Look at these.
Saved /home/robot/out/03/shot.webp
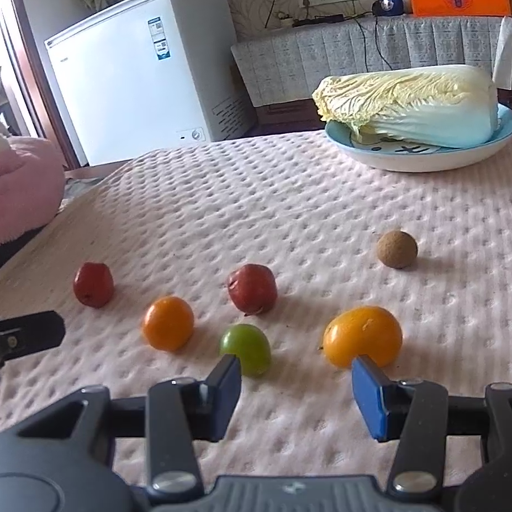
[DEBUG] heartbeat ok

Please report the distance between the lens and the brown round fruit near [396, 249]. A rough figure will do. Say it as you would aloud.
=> twenty-five centimetres
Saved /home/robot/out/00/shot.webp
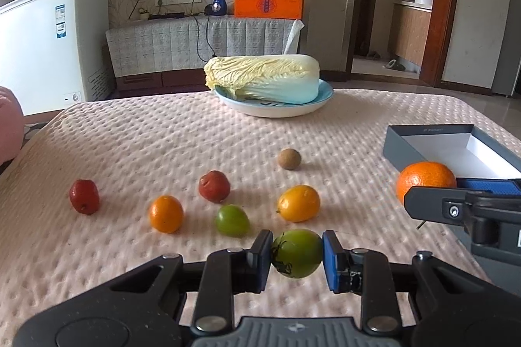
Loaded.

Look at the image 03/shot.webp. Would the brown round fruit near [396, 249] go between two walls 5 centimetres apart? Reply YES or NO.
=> YES
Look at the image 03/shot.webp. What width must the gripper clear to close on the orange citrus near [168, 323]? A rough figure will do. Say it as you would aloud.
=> three centimetres
